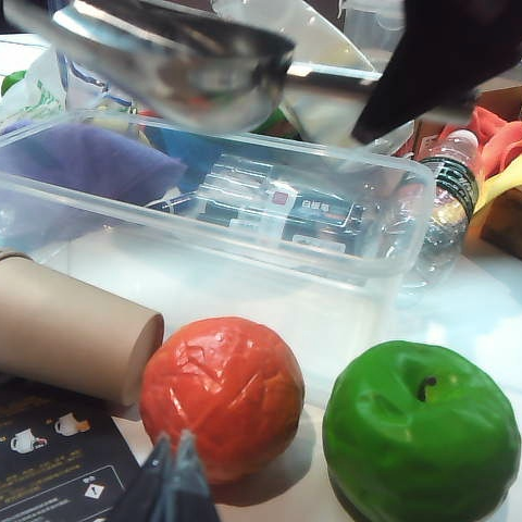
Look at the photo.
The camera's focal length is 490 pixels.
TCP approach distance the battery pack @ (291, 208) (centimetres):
33
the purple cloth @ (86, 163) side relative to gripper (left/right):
left
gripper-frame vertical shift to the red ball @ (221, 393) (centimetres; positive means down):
7
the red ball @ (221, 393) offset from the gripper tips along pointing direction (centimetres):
9
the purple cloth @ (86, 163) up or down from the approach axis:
down
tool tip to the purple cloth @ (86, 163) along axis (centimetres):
35
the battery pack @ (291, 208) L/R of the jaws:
right
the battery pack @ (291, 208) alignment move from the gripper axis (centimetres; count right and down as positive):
(6, 9)
